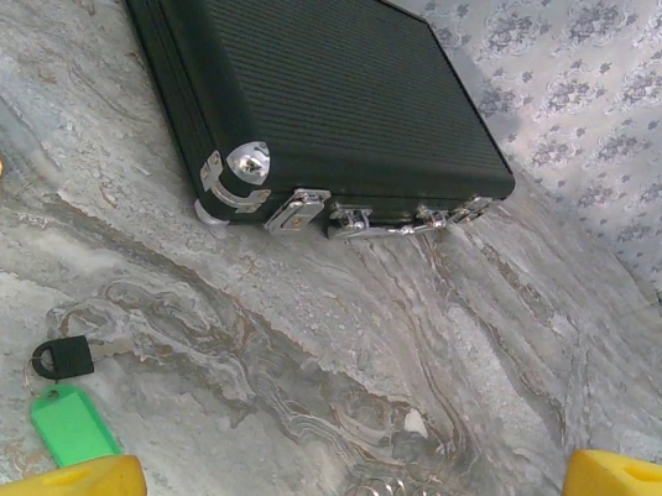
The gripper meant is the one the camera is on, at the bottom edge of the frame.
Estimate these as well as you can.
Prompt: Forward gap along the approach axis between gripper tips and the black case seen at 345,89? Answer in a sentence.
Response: For the fingertips to be even with the black case seen at 345,89, the arm must advance 10.9 inches.

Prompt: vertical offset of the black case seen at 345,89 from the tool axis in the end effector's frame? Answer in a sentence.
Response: In gripper coordinates, the vertical correction needed to align with the black case seen at 345,89 is 2.3 inches up.

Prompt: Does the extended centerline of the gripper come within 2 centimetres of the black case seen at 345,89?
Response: no

